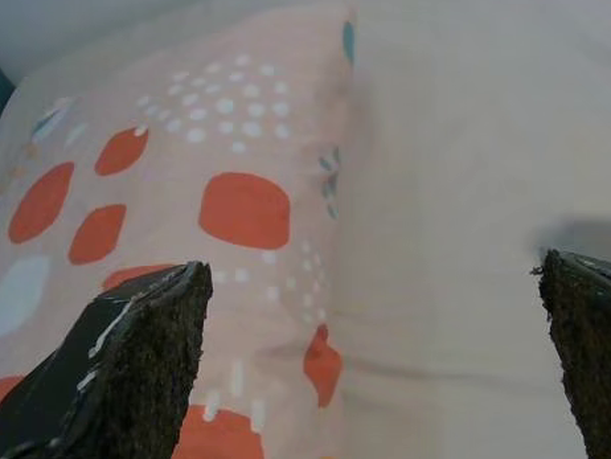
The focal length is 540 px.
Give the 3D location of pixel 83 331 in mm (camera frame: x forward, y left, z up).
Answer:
(74, 30, -14)

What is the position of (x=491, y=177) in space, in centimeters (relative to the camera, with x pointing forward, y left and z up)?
(45.8, -15.9, 4.4)

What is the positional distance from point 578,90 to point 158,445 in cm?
52.2

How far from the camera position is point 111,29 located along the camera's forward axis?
886 mm

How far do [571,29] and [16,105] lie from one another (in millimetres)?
775

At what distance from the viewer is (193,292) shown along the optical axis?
10.2 centimetres

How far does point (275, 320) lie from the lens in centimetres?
31.1

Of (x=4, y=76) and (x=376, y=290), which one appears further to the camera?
(x=4, y=76)

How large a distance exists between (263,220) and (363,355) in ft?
0.438

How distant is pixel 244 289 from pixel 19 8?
0.769 meters

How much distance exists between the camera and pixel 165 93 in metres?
0.431

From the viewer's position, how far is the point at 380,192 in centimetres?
48.5

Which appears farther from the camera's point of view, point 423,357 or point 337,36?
point 337,36

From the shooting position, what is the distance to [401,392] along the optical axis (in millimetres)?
376

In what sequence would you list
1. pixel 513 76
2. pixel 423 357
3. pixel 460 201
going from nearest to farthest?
1. pixel 423 357
2. pixel 460 201
3. pixel 513 76

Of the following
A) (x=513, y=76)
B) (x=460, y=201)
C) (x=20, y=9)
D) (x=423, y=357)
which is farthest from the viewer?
(x=20, y=9)

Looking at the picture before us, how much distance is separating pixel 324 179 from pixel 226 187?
0.085 meters

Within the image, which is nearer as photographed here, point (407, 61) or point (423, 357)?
point (423, 357)

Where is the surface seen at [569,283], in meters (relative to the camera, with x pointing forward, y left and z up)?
(0.093, -0.046, -0.010)

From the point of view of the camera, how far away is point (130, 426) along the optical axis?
73 millimetres

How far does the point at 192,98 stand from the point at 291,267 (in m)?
0.166

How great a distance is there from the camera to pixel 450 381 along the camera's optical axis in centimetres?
36.6

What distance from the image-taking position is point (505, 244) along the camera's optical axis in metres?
0.414
